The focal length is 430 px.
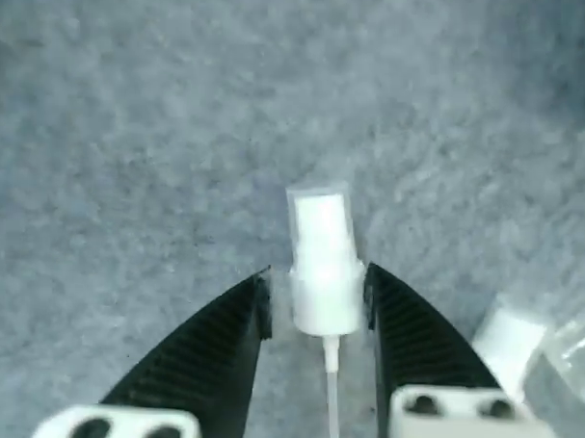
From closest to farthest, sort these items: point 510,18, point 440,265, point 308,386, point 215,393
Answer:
point 215,393 → point 510,18 → point 440,265 → point 308,386

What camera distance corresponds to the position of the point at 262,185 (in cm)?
13.2

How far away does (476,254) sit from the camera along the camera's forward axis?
0.133 metres

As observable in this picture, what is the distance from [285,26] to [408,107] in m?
0.040

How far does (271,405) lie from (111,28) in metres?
0.134

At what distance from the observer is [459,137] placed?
4.79 inches

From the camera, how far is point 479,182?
4.94 inches

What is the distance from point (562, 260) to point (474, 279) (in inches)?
1.02

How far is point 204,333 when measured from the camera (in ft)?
0.340

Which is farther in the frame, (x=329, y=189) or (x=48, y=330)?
(x=48, y=330)

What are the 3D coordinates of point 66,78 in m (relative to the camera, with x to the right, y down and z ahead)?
(-0.064, -0.040, 0.126)

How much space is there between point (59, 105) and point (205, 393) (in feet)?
0.311

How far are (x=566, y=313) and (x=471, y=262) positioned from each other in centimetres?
3.6

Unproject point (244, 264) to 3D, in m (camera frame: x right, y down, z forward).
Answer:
(-0.016, 0.015, 0.141)

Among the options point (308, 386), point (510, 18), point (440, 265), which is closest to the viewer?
point (510, 18)

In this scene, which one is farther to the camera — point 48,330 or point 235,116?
point 48,330

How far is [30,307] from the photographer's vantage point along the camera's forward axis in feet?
0.509

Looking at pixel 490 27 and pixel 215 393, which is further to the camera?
pixel 490 27

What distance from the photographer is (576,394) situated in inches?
5.81

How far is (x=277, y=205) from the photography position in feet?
0.438

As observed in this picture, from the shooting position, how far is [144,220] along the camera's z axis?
0.139 m

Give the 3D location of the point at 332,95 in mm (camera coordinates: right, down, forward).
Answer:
(11, -34, 121)

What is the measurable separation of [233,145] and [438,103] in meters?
0.059
